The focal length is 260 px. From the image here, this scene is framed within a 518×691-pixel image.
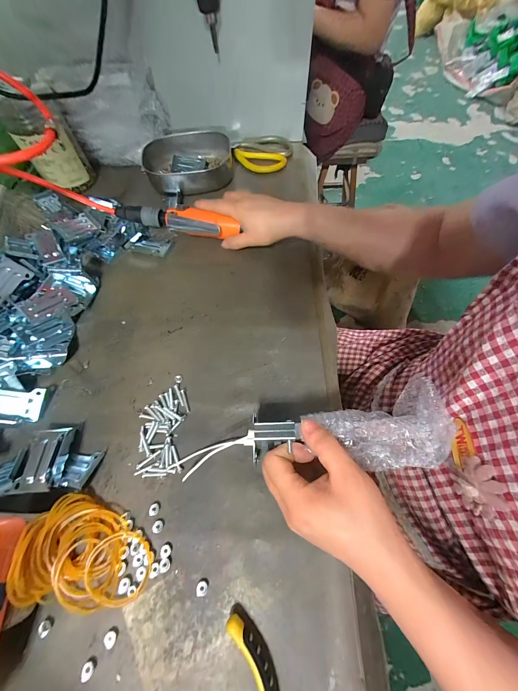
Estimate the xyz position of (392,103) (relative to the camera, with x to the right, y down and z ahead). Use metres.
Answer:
(0.958, -1.737, 1.873)

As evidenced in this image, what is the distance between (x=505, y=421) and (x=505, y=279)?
0.11m

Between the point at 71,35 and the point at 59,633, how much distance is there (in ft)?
2.60

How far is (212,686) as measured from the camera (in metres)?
0.20

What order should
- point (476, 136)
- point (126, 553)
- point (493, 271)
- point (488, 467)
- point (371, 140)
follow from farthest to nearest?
point (476, 136), point (371, 140), point (493, 271), point (126, 553), point (488, 467)

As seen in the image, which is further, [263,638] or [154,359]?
[154,359]

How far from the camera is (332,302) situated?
1.18 metres

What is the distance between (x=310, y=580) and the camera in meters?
0.23

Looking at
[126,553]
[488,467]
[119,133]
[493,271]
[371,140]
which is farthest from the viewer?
[371,140]

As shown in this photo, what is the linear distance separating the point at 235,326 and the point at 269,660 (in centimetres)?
30.0

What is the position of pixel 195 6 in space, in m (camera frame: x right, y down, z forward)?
(-0.089, -0.473, 0.363)

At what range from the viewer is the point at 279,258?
1.276 feet

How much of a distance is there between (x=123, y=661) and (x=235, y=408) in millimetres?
219

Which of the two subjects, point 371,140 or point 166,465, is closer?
point 166,465

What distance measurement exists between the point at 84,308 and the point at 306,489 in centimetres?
35.9

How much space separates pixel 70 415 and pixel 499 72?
2997 millimetres

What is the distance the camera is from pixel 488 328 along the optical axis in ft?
0.64

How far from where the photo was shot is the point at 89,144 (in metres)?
0.48

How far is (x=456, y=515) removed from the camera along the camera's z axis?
8.85 inches

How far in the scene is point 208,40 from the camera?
409 mm

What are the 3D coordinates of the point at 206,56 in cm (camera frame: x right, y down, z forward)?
(-8.9, -49.4, 44.5)

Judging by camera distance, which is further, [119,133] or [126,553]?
[119,133]

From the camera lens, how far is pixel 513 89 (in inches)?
67.22
